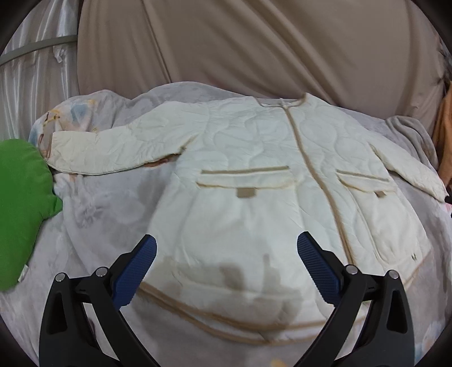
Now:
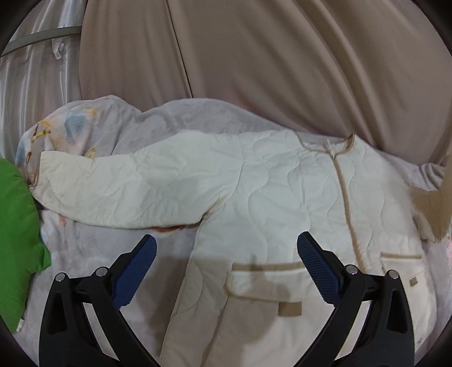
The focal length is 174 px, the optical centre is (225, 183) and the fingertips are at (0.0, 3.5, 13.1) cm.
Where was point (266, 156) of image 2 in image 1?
[228, 112]
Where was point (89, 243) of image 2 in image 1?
[96, 185]
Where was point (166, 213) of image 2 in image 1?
[155, 151]
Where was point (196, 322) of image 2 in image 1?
[174, 206]
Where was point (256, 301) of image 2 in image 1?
[218, 187]
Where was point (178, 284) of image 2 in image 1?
[162, 190]
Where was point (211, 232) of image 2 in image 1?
[187, 156]
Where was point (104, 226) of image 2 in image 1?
[108, 172]
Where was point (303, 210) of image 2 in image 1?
[257, 140]
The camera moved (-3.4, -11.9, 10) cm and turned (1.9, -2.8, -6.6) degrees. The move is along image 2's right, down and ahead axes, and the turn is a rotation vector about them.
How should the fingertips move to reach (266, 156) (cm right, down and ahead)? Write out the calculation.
Match in image 1: (228, 112)
Lens distortion: too large to triangulate
Depth ≈ 35.1 cm
Right of the camera ≈ 8.4 cm
Down from the camera ≈ -5.7 cm
Offset = (right, down, depth) - fingertips = (8.4, -5.7, 35.1) - (0.0, 3.5, 13.1) = (8.4, -9.2, 22.0) cm
Between the fingers? no
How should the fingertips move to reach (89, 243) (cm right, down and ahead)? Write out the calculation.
Match in image 1: (96, 185)
Lens distortion: too large to triangulate
Depth ≈ 21.5 cm
Right of the camera ≈ -23.2 cm
Down from the camera ≈ 10.1 cm
Offset = (right, down, depth) - fingertips = (-23.2, 10.1, 21.5) - (0.0, 3.5, 13.1) = (-23.2, 6.6, 8.4) cm
Between the fingers? no
